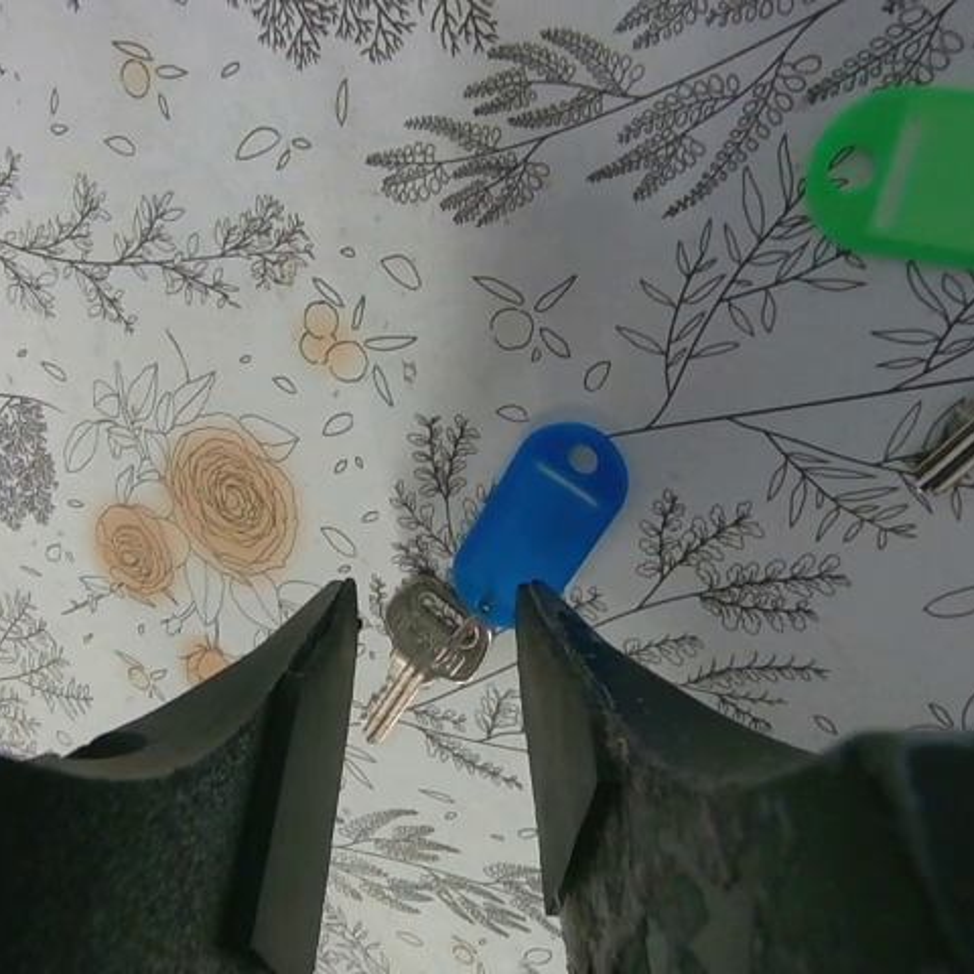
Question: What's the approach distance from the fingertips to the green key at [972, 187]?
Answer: The green key at [972, 187] is 0.8 in ahead.

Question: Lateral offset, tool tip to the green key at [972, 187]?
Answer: 2.9 in right, roughly.

